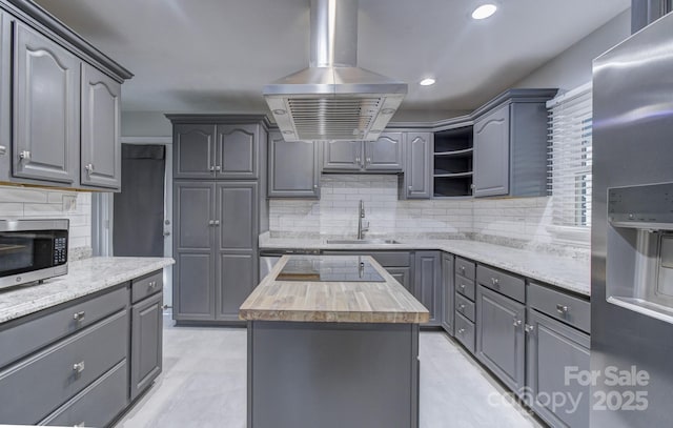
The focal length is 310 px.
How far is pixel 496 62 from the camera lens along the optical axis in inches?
106

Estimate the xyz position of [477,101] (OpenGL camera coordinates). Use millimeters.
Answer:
(1678, 1335, -3635)

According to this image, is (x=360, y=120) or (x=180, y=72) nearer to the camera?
(x=360, y=120)

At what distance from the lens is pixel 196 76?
9.83 feet

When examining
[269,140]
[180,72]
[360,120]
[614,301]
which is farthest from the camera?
[269,140]

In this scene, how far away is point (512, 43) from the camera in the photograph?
7.75 ft

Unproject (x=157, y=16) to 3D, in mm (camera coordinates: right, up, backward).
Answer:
(-1207, 1331, -2062)

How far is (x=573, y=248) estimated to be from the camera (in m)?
2.29

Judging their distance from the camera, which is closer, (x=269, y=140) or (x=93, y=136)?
(x=93, y=136)

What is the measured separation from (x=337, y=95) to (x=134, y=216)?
3647mm

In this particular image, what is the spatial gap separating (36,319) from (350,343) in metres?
1.26

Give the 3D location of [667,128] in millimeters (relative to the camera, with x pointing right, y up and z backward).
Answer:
(960, 247, -889)

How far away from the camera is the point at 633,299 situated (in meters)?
1.02

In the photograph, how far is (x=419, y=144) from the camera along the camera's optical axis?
3598mm

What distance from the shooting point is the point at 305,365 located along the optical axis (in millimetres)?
1210

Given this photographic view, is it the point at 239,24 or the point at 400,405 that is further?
the point at 239,24

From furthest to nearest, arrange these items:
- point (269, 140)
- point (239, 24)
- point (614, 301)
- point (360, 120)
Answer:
point (269, 140), point (239, 24), point (360, 120), point (614, 301)

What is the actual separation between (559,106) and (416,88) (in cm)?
132

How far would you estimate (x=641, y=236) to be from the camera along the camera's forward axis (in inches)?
39.8

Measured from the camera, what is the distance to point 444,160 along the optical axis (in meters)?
3.79

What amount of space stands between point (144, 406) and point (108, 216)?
2871mm

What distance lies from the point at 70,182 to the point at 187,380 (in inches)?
62.6

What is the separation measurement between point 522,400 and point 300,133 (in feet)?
7.32
